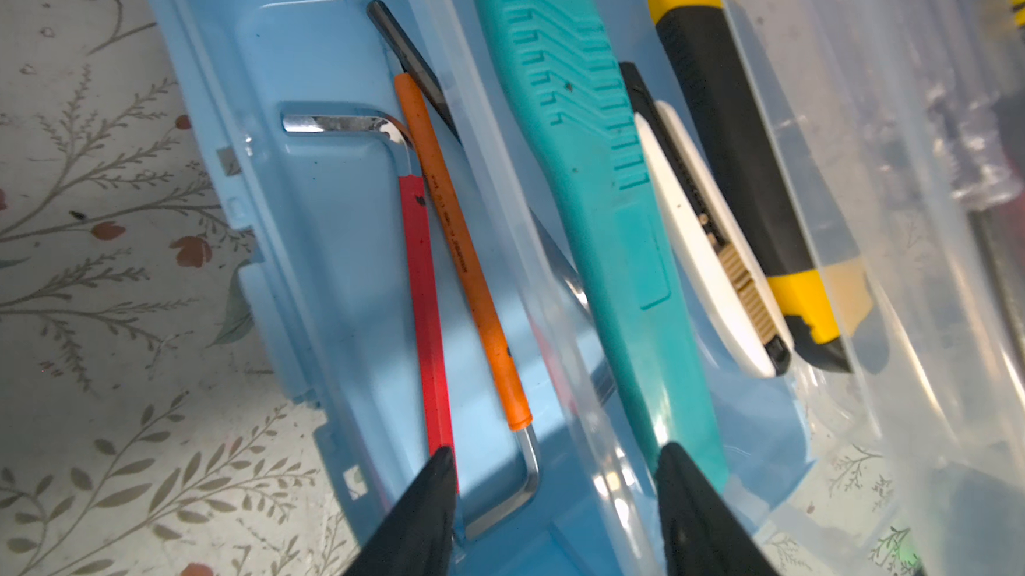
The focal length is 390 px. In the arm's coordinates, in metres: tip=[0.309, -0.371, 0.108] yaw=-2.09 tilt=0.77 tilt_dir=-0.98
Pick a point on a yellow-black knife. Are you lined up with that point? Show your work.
Yellow-black knife: at (734, 147)
Where the gripper would land, going straight down: (469, 404)
Offset right in the image ≈ 0.055 m
Offset up in the image ≈ 0.082 m
Image right, in the arm's axes = (cos(yaw), sin(yaw)) = (cos(-2.09), sin(-2.09)) = (-0.496, -0.868)
Image up, in the arm's axes = (-sin(yaw), cos(yaw)) = (0.868, -0.496)
Move = offset right × image right + offset up × image up = 0.055 × (-0.496, -0.868) + 0.082 × (0.868, -0.496) = (0.044, -0.088) m
New position = tip + move = (0.309, -0.371) + (0.044, -0.088) = (0.353, -0.459) m
Distance to move = √(0.044² + (-0.088)²) = 0.098 m
Lined up (within 0.02 m)? 0.098 ≥ 0.02, so no
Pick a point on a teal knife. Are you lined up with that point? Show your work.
Teal knife: at (577, 166)
Where the gripper would land, going straight down: (469, 404)
Offset right in the image ≈ 0.003 m
Offset up in the image ≈ 0.069 m
Image right, in the arm's axes = (cos(yaw), sin(yaw)) = (cos(-2.09), sin(-2.09)) = (-0.496, -0.868)
Image up, in the arm's axes = (-sin(yaw), cos(yaw)) = (0.868, -0.496)
Move = offset right × image right + offset up × image up = 0.003 × (-0.496, -0.868) + 0.069 × (0.868, -0.496) = (0.058, -0.037) m
New position = tip + move = (0.309, -0.371) + (0.058, -0.037) = (0.367, -0.408) m
Distance to move = √(0.058² + (-0.037)²) = 0.069 m
Lined up (within 0.02 m)? 0.069 ≥ 0.02, so no
